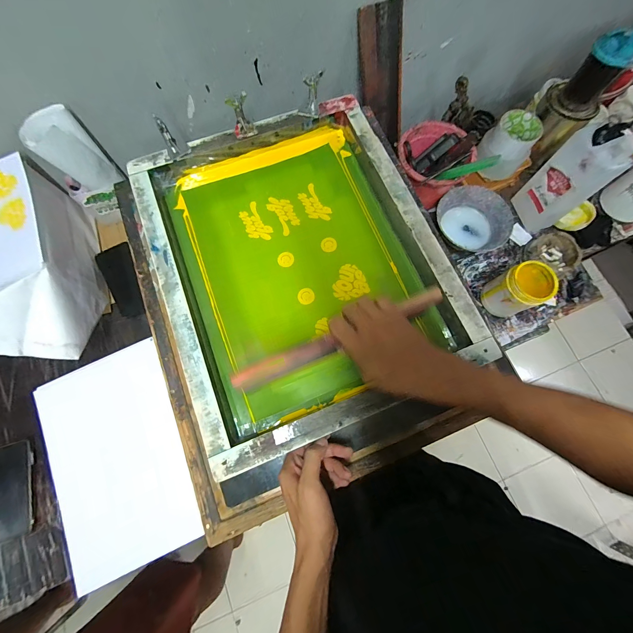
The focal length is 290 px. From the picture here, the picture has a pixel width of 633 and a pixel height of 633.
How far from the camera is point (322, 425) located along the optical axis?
370 millimetres

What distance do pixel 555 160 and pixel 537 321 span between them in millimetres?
316

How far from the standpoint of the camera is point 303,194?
50.7 centimetres

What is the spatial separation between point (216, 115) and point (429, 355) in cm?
61.9

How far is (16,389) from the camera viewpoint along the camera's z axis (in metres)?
0.578

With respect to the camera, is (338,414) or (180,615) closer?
(338,414)

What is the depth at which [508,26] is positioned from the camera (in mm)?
740

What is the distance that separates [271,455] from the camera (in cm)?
35.8

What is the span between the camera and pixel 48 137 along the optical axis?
451 mm

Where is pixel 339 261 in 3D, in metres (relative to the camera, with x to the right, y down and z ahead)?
(0.037, -0.090, 0.478)

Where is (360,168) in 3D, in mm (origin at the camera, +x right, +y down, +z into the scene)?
(80, -267, 524)

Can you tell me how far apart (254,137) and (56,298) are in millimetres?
429

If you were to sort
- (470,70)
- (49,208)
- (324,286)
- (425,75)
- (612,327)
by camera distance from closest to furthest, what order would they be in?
(324,286) → (49,208) → (425,75) → (470,70) → (612,327)

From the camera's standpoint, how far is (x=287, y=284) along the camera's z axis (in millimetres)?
467

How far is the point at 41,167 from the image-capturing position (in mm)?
551

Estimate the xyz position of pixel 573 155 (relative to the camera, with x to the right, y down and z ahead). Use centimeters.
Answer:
(46.9, -29.4, 53.0)

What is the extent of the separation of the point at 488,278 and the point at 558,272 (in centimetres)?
13.1

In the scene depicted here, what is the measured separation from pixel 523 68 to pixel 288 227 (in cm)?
89.2

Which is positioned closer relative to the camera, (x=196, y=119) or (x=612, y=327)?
(x=196, y=119)

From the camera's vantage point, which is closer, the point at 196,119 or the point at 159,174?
the point at 159,174

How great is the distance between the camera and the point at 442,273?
43.1cm

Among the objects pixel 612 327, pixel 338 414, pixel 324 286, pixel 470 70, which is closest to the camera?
pixel 338 414

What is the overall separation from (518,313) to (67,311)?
0.869 meters
